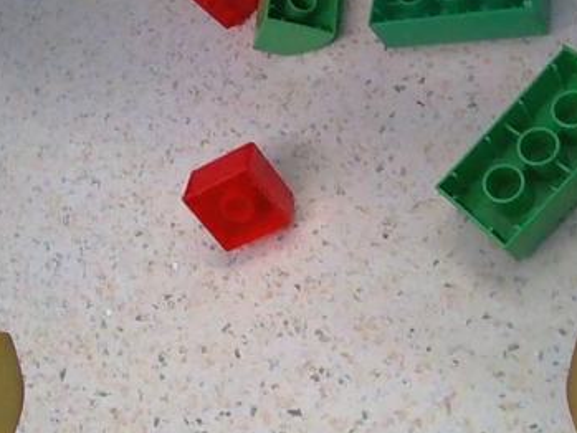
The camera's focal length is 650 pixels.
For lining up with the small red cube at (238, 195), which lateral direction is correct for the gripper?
left

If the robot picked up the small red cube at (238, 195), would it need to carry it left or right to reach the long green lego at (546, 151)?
right

